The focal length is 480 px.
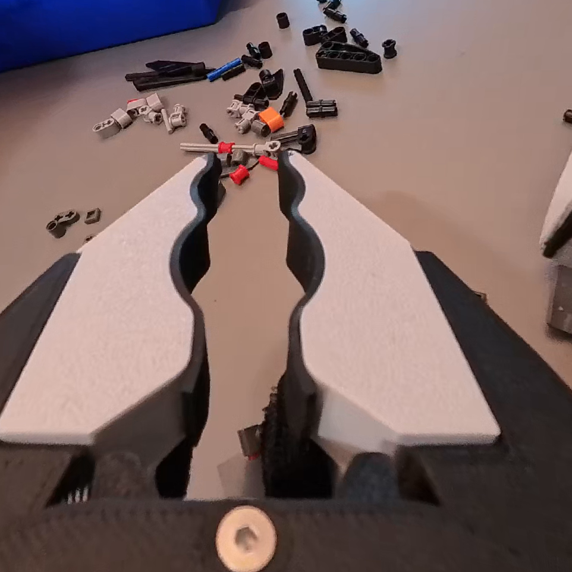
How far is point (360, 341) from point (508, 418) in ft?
0.072

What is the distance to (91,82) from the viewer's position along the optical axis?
1.089 feet

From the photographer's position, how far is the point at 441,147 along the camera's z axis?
218 mm

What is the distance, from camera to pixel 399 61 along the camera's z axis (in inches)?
9.93

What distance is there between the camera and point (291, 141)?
0.794ft

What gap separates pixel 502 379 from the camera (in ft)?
0.248

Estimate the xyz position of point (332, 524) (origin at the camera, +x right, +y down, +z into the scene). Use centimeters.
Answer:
(0.5, 2.4, 5.6)

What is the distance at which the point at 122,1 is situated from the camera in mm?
306

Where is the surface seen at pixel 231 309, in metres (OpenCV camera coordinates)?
(-0.023, 0.008, 0.206)

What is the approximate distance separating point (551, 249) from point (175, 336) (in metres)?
0.144

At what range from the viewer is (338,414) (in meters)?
0.072

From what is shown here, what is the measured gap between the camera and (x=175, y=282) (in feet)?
0.286

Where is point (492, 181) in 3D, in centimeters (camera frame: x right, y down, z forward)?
(8.6, -4.6, 20.2)

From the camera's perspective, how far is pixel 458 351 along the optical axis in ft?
0.259
